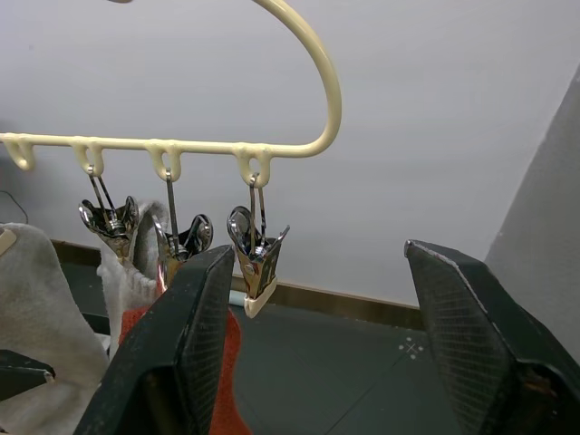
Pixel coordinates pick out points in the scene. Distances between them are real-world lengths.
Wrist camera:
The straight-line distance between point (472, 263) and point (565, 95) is 85.4 cm.
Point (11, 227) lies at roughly 22.2 cm from the camera.
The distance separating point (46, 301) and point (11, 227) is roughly 5.6 cm.
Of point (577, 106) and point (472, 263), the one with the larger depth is point (577, 106).
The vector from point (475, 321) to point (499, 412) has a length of 1.6 cm.
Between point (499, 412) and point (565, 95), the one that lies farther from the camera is point (565, 95).
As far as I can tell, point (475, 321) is 6.9 cm from the camera.
